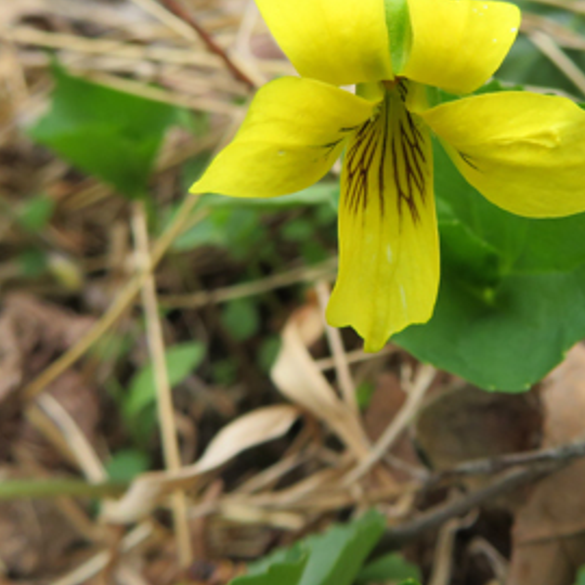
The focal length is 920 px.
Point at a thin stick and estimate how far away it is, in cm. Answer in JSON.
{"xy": [159, 373], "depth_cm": 6.4}
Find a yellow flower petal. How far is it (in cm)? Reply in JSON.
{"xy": [386, 226], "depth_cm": 4.3}
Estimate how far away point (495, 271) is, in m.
0.05
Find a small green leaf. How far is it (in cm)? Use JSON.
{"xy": [523, 282], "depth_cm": 4.9}
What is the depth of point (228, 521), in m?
0.06
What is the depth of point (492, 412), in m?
0.06
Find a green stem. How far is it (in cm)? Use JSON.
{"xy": [7, 490], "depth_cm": 5.7}
